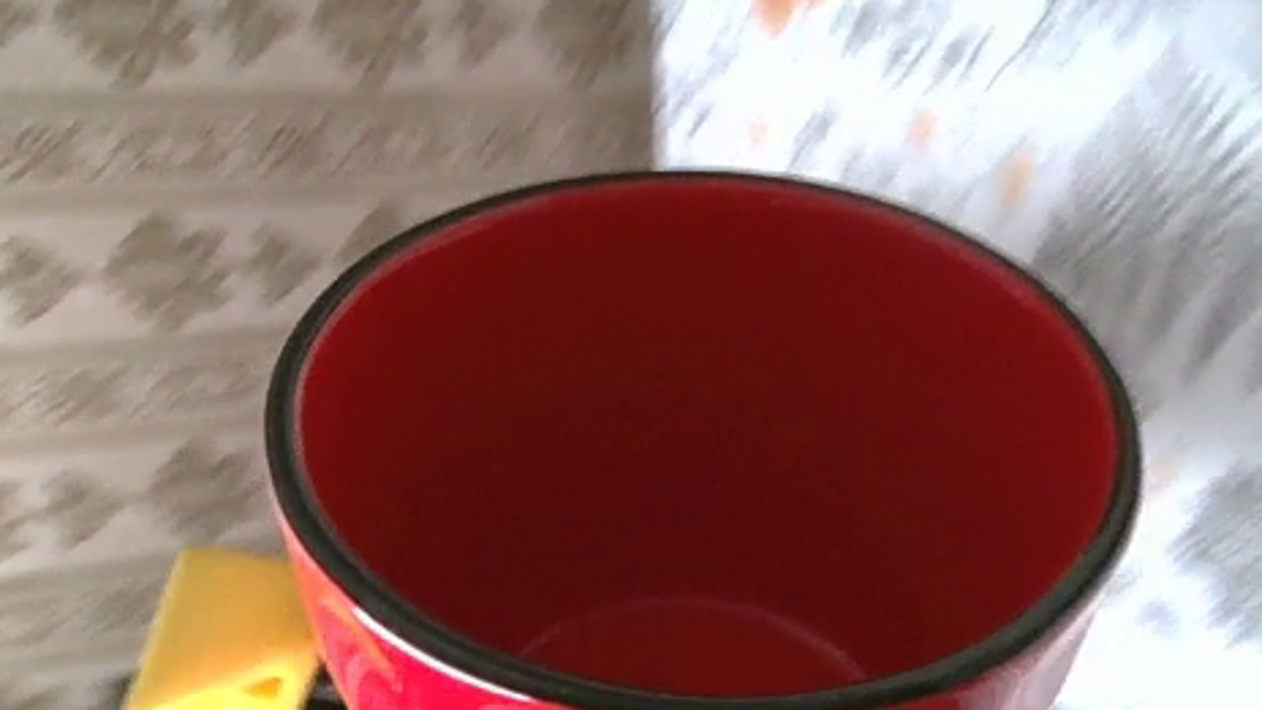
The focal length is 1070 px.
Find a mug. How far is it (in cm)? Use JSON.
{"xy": [705, 496], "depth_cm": 16.9}
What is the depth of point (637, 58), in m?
0.715
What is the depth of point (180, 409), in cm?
66.0
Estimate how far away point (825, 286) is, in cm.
14.4
